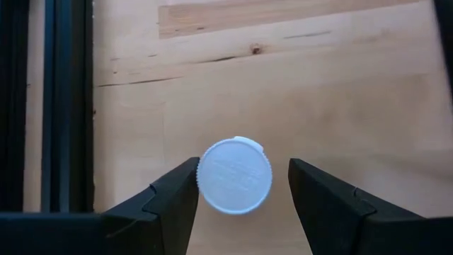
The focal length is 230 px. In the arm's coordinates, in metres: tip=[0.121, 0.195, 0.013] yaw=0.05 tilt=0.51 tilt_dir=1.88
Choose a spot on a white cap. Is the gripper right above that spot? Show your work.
White cap: pixel (233, 171)
Spot straight below the gripper: (249, 169)
Error right in the picture ≈ -0.004 m
Error up in the picture ≈ 0.000 m
Picture right, in the arm's axes = (cos(yaw), sin(yaw)) = (cos(0.05), sin(0.05)) = (0.999, 0.050)
Picture up, in the arm's axes = (-sin(yaw), cos(yaw)) = (-0.050, 0.999)
Move = error right · picture right + error up · picture up = -0.004 · (0.999, 0.050) + 0.000 · (-0.050, 0.999) = (-0.004, 0.000) m
Goal = tip + move = (0.121, 0.195) + (-0.004, 0.000) = (0.117, 0.195) m
Distance to move = √((-0.004)² + 0.000²) = 0.004 m
Lined up (within 0.02 m)? 0.004 < 0.02, so yes
